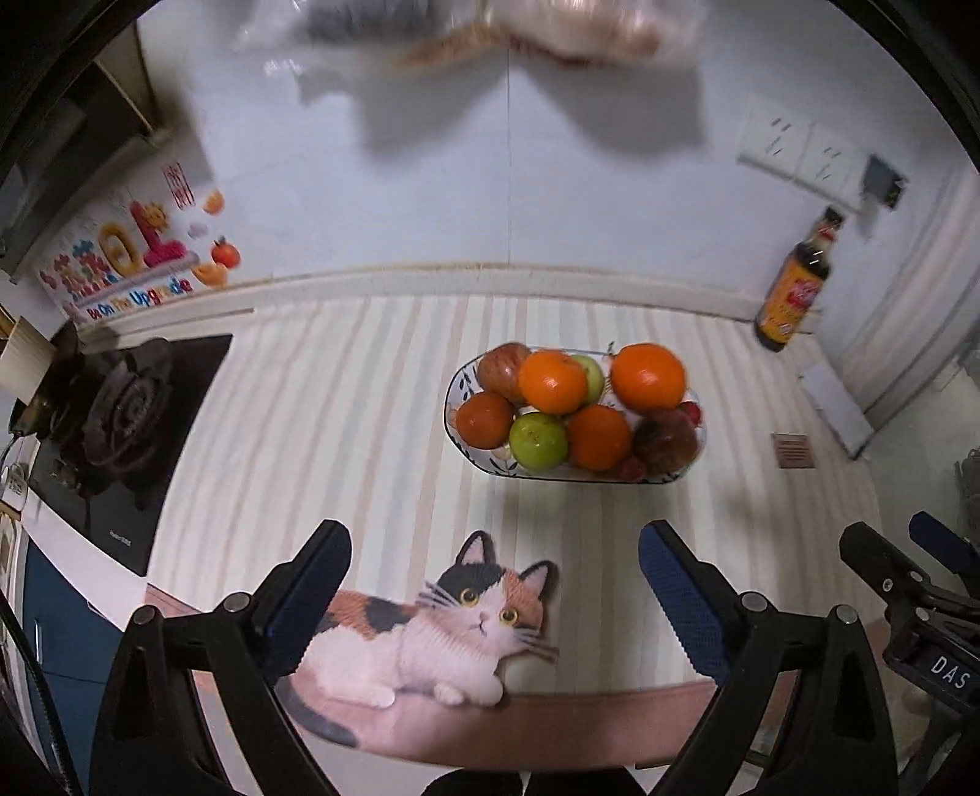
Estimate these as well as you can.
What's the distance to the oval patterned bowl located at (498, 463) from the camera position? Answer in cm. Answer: ~35.9 cm
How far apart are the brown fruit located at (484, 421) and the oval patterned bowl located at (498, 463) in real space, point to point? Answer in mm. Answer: ~49 mm
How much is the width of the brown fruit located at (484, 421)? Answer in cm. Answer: ~5.1 cm
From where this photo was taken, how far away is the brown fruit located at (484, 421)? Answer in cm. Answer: ~33.4 cm
